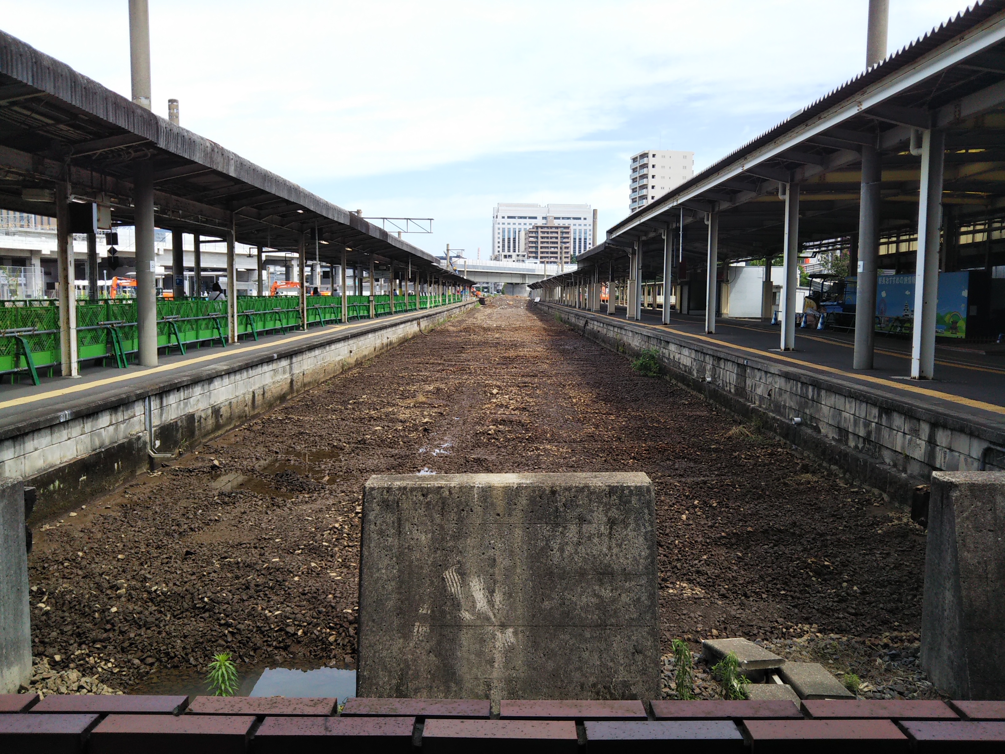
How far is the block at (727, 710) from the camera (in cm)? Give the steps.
Opposite edges: (650, 710), (799, 710)
Real span ≈ 21.8 cm
Span in pixels = 799 - 650 = 149 px
Focal length ≈ 870 px
Distance = focal length * real span / span in pixels = 870 * 21.8 / 149 = 127.3 cm
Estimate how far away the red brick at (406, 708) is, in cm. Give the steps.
Opposite edges: (344, 706), (490, 709)
Real span ≈ 21.4 cm
Span in pixels = sqrt((490 - 344)^2 + (709 - 706)^2) = 146 px
Distance = focal length * real span / span in pixels = 870 * 21.4 / 146 = 127.5 cm
